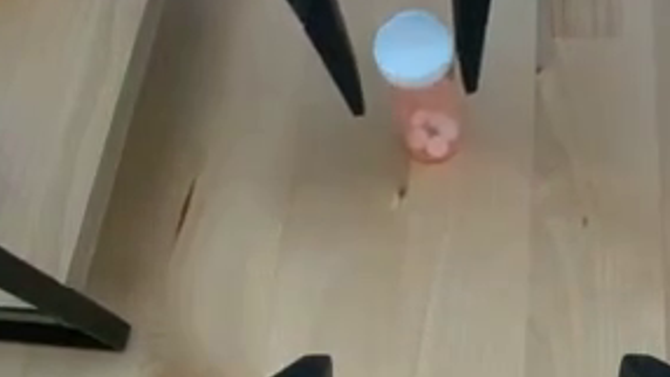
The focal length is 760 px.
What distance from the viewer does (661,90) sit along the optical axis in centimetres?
29.3

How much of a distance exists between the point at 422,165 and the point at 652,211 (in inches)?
3.49

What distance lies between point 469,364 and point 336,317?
0.172 feet

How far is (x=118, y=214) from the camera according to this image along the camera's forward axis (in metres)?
0.32

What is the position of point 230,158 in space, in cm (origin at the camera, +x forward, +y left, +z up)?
(32.1, 4.2, 1.2)

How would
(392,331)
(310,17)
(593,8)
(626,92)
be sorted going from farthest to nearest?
1. (593,8)
2. (626,92)
3. (392,331)
4. (310,17)

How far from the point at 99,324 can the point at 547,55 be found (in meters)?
0.20

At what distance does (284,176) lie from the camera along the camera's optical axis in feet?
1.02

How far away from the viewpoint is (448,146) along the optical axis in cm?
29.1

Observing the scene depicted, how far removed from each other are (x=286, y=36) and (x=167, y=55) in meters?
0.06

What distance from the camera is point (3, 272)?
0.737ft

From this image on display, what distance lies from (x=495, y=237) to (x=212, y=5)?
0.567ft

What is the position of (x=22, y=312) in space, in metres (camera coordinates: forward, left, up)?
(0.257, 0.103, -0.042)

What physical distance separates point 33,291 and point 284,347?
0.287 feet

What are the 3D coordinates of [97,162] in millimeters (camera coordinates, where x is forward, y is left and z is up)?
(276, 82, 8)

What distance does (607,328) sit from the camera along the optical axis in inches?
10.02

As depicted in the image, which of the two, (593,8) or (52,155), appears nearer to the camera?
(52,155)

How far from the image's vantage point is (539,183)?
0.936 ft

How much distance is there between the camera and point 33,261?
0.861ft

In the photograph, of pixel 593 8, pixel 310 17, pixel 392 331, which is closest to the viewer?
pixel 310 17

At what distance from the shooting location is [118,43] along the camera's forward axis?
0.981ft

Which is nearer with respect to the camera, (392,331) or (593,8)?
(392,331)
